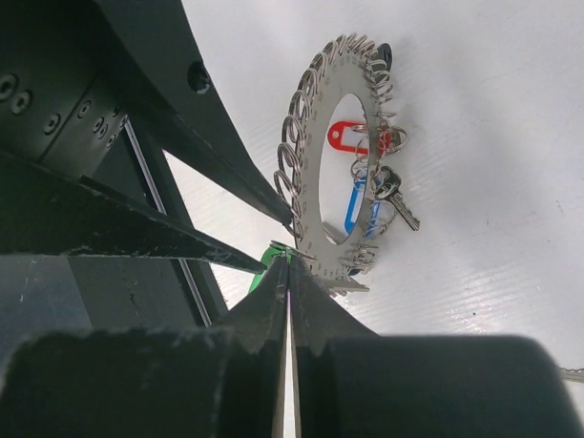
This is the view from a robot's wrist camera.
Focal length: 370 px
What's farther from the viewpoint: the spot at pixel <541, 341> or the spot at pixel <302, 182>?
The spot at pixel <541, 341>
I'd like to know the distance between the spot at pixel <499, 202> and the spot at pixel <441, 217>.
Approx. 38 mm
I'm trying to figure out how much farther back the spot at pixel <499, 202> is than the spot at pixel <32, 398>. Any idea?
Approx. 221 mm
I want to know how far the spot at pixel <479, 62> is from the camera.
Approx. 250 mm
